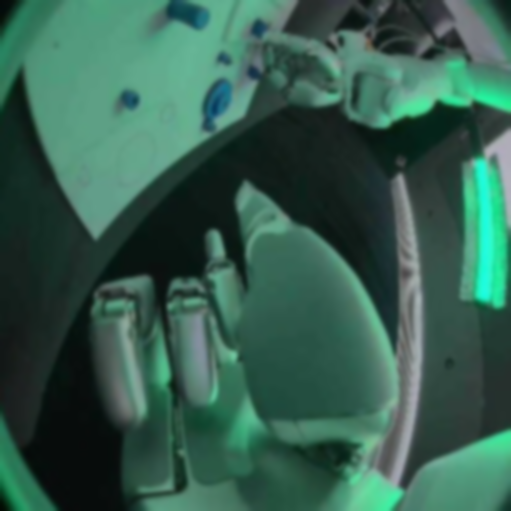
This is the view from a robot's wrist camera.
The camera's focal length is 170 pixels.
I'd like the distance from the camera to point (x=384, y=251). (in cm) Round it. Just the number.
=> 124
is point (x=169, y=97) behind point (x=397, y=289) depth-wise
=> nope
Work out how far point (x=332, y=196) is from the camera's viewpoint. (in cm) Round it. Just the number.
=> 104
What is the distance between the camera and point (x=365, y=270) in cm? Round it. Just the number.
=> 102
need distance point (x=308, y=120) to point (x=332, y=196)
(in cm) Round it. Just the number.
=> 65
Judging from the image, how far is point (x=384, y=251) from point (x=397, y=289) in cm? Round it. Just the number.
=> 35
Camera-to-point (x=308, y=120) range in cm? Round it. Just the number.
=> 123
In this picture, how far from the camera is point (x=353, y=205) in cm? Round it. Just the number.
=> 116
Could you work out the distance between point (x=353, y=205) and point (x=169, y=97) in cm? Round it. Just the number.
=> 135
